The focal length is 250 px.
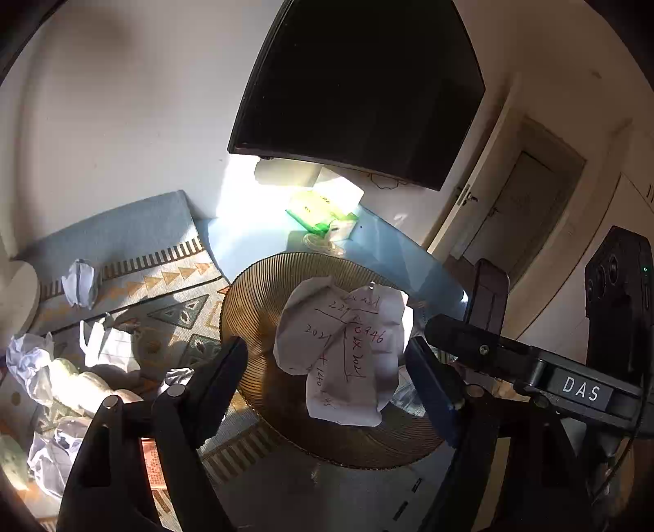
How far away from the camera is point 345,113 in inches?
13.76

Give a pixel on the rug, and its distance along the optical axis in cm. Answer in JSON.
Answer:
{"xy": [171, 295], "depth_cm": 26.8}

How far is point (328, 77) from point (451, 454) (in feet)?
1.74

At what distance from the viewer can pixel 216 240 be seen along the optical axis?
1.260 feet

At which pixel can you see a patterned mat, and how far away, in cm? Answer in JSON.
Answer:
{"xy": [171, 266], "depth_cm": 30.2}

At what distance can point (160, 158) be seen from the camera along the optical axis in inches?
11.26

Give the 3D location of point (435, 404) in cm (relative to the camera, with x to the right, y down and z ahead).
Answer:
(4.2, 4.9, 7.9)

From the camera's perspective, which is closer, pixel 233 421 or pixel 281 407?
pixel 233 421

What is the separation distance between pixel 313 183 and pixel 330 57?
332 millimetres

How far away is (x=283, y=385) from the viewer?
23.8 cm

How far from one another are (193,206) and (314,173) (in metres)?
0.29

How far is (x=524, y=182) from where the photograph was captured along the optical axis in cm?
253.3

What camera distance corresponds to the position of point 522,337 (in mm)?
1568

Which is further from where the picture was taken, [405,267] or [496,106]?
[496,106]

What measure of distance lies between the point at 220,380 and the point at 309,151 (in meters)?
0.36

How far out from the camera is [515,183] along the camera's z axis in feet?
8.68

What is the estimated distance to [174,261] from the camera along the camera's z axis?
1.016 ft

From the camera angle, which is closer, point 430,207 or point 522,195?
point 430,207

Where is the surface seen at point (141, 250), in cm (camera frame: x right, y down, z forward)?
(-26.4, -3.3, 29.3)
